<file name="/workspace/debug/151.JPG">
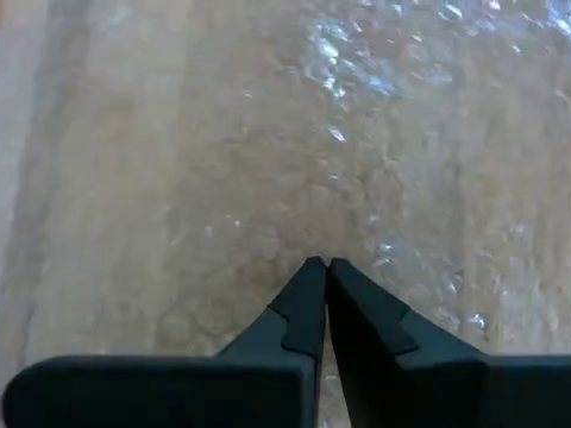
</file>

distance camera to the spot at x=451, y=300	0.10 meters
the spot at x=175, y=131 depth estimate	0.11 meters
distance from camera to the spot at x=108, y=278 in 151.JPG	0.10 meters
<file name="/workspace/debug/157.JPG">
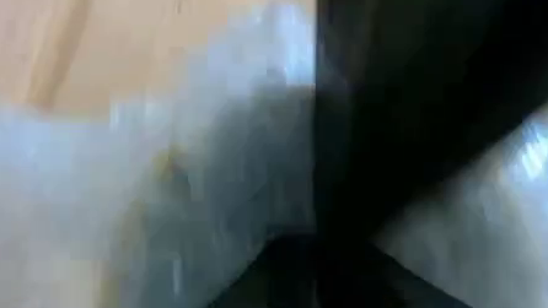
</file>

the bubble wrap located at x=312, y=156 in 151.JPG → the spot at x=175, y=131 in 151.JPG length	0.04 meters
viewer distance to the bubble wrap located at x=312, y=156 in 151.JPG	0.11 meters
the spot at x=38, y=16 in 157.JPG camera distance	0.16 meters
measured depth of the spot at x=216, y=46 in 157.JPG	0.17 meters
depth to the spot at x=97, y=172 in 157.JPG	0.15 meters
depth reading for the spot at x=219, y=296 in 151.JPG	0.10 meters
